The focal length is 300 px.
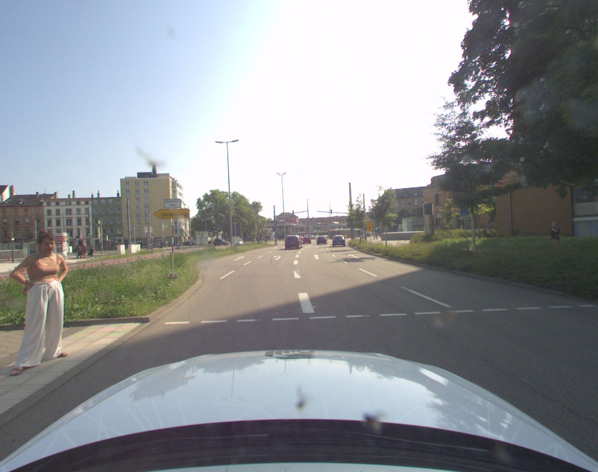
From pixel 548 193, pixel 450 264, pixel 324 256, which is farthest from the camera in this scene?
pixel 548 193

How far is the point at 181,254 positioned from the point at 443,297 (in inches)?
623

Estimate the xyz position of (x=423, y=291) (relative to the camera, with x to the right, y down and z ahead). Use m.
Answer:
(3.29, 1.47, 8.30)

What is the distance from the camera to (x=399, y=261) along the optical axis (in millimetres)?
17896

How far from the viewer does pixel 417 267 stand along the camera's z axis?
14389 mm

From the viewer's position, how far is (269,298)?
778 cm

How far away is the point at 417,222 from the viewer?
206 ft

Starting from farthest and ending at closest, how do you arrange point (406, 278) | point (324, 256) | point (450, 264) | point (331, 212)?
point (331, 212) > point (324, 256) > point (450, 264) > point (406, 278)

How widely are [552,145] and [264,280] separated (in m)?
13.7

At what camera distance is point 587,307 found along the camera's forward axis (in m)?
6.31

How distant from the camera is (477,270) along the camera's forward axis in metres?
10.7

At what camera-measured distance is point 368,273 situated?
1274 centimetres

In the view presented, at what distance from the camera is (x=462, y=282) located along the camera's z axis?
31.8 ft

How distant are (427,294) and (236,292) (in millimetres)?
5113

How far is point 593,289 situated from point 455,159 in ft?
22.5

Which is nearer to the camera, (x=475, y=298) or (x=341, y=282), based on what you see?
(x=475, y=298)

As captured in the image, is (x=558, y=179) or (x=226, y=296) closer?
(x=226, y=296)

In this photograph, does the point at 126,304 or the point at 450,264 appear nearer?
the point at 126,304

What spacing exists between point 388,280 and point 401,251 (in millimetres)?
8521

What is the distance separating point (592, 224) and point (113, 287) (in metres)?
32.5

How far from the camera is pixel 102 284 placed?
651 cm

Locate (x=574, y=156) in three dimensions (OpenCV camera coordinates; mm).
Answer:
(14106, -4054, 16275)

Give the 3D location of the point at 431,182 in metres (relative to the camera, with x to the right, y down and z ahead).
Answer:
(5.34, -2.17, 12.67)
